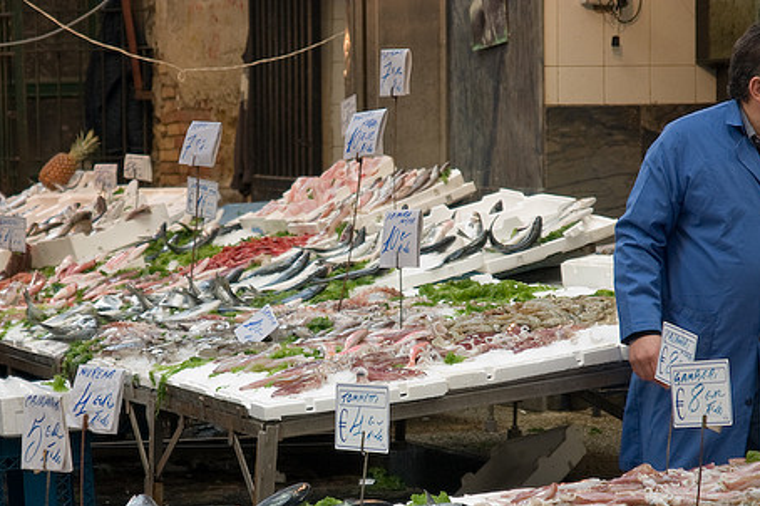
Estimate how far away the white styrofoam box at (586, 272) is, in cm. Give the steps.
Edges: (560, 271), (614, 272)
True size ~ 27.1 cm
Size in the image = sqrt((614 - 560)**2 + (272 - 271)**2) = 54 px
Focal length ~ 2970 px
Depth = focal length * true size / size in the image = 2970 * 27.1 / 54 = 1490.5 cm
